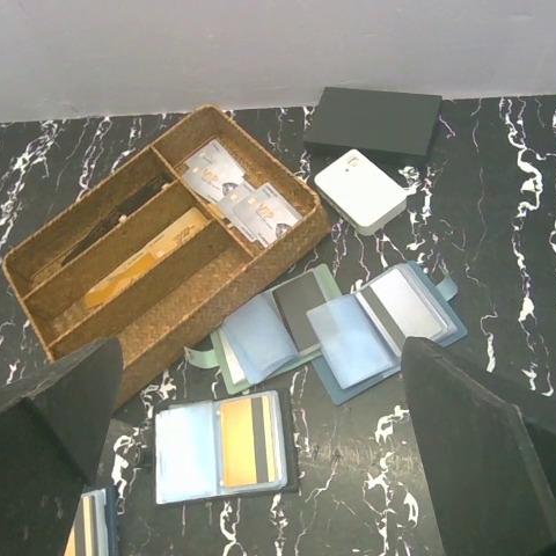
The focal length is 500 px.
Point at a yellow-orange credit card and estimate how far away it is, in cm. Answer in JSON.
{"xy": [247, 416], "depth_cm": 52.7}
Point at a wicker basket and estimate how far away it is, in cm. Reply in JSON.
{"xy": [178, 298], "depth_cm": 62.7}
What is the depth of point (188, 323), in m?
0.548
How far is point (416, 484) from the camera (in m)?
0.473
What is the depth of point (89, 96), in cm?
79.5
